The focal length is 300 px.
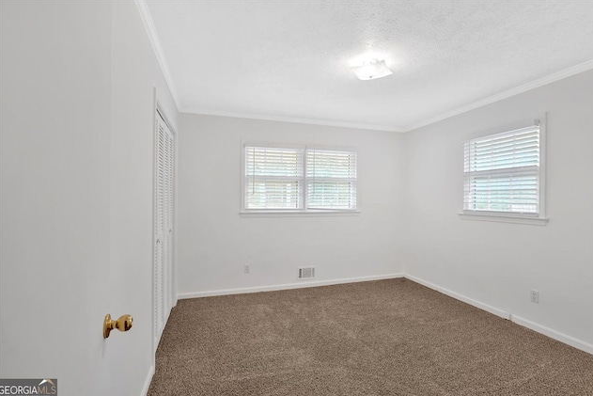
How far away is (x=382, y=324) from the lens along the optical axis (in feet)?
9.95

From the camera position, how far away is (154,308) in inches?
93.8

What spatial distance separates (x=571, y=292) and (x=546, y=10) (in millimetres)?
2357

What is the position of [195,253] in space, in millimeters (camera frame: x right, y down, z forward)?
(-1308, 715, 3832)

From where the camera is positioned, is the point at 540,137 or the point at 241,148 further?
the point at 241,148

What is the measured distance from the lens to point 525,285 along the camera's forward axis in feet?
9.97

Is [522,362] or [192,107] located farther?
[192,107]

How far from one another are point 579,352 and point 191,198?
4.18 metres

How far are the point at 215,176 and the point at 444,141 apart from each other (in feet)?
10.3

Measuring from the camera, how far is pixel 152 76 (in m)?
2.18

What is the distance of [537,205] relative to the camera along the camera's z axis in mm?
2936

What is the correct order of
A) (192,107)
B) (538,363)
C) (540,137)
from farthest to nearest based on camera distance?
(192,107), (540,137), (538,363)

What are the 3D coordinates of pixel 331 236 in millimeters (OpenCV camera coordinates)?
(522, 578, 4451)

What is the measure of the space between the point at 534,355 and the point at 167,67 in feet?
13.0

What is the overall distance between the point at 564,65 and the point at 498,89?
1.98 feet

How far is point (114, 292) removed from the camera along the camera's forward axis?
4.42 feet

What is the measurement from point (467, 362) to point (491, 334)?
2.33ft

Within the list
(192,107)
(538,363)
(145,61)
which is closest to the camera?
(145,61)

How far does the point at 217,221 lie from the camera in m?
3.93

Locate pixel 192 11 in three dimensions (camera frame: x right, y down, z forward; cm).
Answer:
(-65, -115, 184)

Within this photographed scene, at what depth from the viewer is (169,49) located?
2.30m

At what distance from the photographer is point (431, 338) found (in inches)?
108

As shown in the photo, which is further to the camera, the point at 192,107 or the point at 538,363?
the point at 192,107
